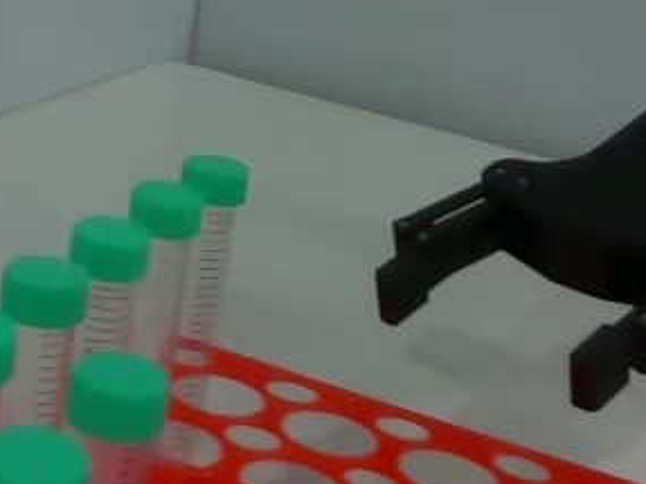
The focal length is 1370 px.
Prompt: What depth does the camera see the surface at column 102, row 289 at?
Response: 351 mm

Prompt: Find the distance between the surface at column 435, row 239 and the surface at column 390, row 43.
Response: 476 mm

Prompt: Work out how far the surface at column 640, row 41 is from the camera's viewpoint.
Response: 909 mm

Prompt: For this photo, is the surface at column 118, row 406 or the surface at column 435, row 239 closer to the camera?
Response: the surface at column 118, row 406

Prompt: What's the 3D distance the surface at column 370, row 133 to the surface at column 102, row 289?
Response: 585 mm

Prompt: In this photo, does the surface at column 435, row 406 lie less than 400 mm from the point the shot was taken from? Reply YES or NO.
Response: NO

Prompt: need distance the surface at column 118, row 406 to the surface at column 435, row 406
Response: 306 mm

